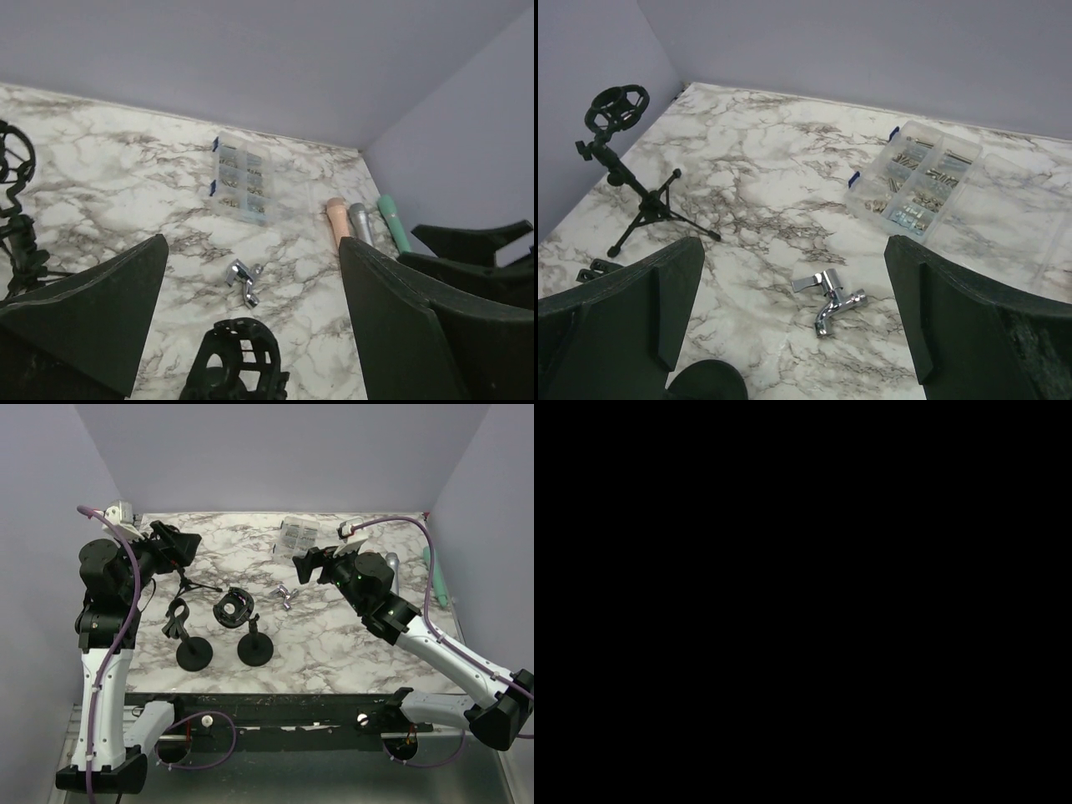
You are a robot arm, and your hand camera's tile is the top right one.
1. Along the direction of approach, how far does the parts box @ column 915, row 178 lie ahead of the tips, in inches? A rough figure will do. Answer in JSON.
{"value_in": 11}
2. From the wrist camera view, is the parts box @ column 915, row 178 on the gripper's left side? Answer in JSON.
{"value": false}
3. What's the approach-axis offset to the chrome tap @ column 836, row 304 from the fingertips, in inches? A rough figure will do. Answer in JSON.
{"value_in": 4}
